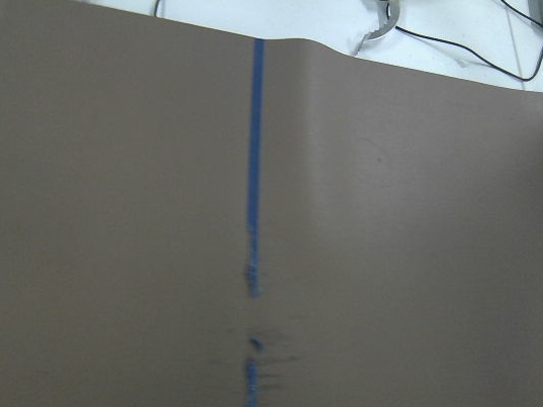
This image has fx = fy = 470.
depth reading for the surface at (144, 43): 17.3in
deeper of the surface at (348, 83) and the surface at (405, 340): the surface at (348, 83)
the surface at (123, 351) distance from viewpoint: 13.3in
